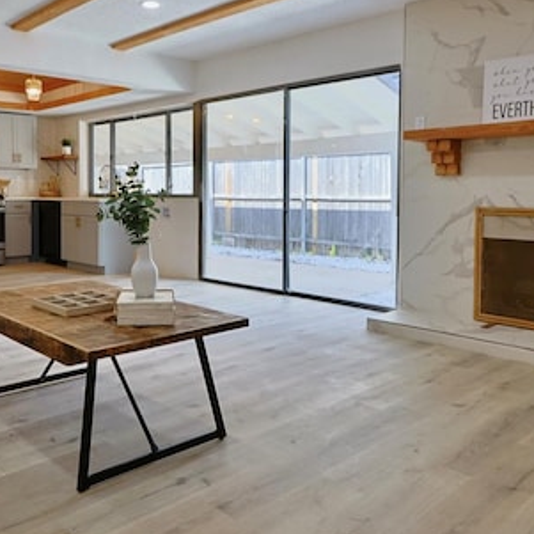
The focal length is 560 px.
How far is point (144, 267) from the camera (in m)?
2.418
